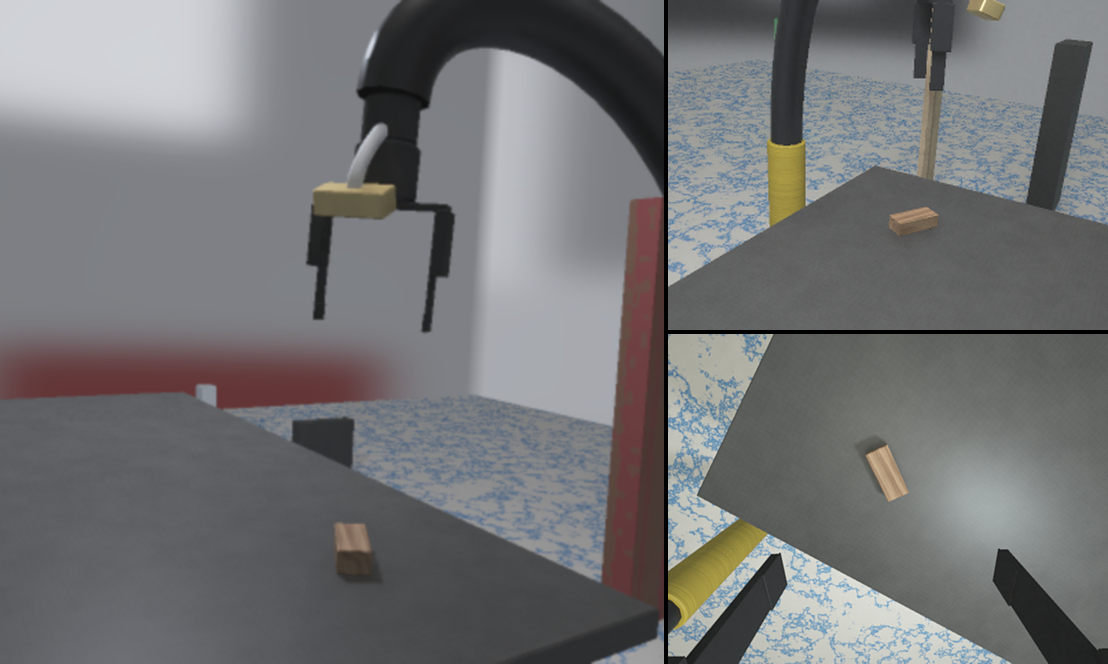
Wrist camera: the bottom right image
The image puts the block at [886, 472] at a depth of 12.9 inches.
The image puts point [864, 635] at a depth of 57.4 inches.
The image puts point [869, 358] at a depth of 11.8 inches.
